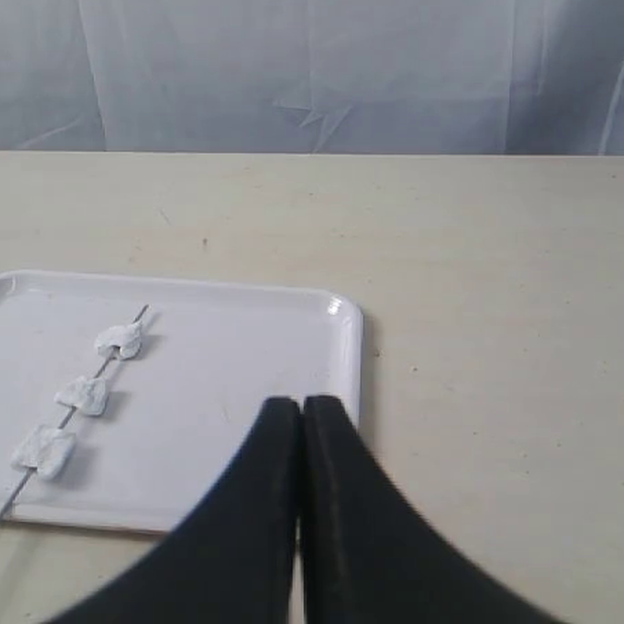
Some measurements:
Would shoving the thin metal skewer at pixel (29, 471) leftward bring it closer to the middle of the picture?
No.
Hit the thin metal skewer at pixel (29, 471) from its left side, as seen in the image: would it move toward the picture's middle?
Yes.
